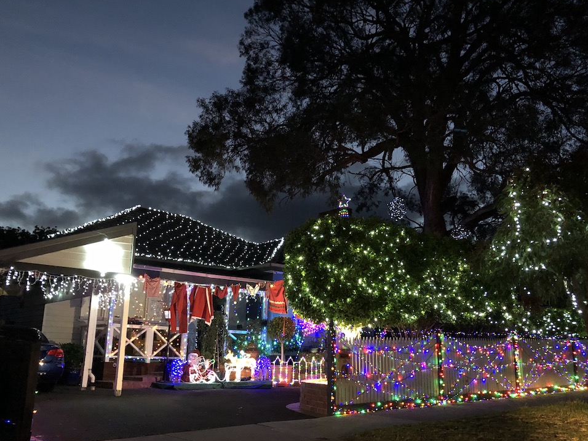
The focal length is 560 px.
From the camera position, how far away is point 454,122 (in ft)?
53.3

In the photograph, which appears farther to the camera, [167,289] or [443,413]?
[167,289]

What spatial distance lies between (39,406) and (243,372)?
21.7ft

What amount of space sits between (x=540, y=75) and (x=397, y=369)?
427 inches

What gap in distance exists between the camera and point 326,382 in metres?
11.5

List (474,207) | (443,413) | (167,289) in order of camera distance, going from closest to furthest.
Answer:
(443,413) → (167,289) → (474,207)

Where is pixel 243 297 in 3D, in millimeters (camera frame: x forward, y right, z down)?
(19800, -1778, 2752)

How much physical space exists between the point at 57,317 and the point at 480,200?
15.3 meters

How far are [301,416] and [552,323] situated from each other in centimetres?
1116

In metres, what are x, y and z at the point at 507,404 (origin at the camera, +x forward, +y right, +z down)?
(12.92, 4.97, 4.28)

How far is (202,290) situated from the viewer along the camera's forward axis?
53.2 ft

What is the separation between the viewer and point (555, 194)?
10.5 meters

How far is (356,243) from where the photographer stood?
13.1 metres

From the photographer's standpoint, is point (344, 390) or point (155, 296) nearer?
point (344, 390)

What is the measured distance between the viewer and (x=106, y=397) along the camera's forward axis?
1277cm

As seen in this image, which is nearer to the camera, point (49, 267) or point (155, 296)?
point (49, 267)

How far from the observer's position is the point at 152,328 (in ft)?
56.0

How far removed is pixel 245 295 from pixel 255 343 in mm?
2050

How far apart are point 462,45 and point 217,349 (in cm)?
1241

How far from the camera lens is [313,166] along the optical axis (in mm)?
17464

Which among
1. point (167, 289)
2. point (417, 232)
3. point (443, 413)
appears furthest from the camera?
point (167, 289)

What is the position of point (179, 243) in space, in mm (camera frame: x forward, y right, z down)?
(17664, -3607, 720)

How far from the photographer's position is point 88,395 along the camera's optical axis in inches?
511
